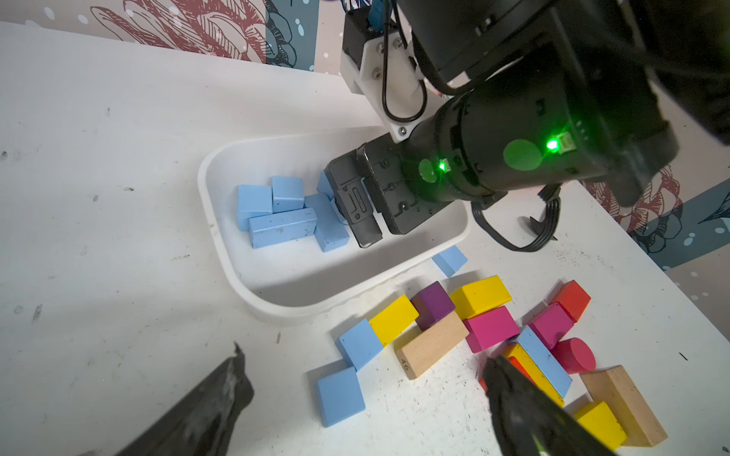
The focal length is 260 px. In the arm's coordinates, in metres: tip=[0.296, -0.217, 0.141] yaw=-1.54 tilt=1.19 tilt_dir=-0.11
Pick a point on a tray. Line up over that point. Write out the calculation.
Tray: at (316, 272)
Spot straight below the gripper: (306, 409)
Gap right in the image: about -0.005 m (measured parallel to the ground, though from here the point appears right of the landing spot)
Gap up in the image: about 0.103 m
Image right, in the arm's axes = (cos(yaw), sin(yaw)) = (cos(-1.54), sin(-1.54)) = (0.031, -1.000)
Image up, in the arm's axes = (-sin(yaw), cos(yaw)) = (1.000, 0.031)
Move = gap right * image right + gap up * image up = -0.005 * (0.031, -1.000) + 0.103 * (1.000, 0.031) = (0.103, 0.008) m
New position = tip + move = (0.296, -0.217) + (0.103, 0.008) = (0.399, -0.209) m
Distance to move = sqrt(0.103^2 + 0.008^2) = 0.103 m
Lined up before moving (within 0.02 m)? 0.103 >= 0.02, so no
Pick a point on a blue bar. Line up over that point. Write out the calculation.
Blue bar: at (543, 360)
Spot straight below the gripper: (306, 409)
Gap right in the image: about 0.234 m
Gap up in the image: about 0.044 m
Image right, in the arm's axes = (cos(yaw), sin(yaw)) = (cos(-1.54), sin(-1.54)) = (0.031, -1.000)
Image up, in the arm's axes = (-sin(yaw), cos(yaw)) = (1.000, 0.031)
Move = gap right * image right + gap up * image up = 0.234 * (0.031, -1.000) + 0.044 * (1.000, 0.031) = (0.051, -0.233) m
New position = tip + move = (0.296, -0.217) + (0.051, -0.233) = (0.347, -0.450) m
Distance to move = sqrt(0.051^2 + (-0.233)^2) = 0.239 m
Lined up before moving (within 0.02 m)? 0.239 >= 0.02, so no
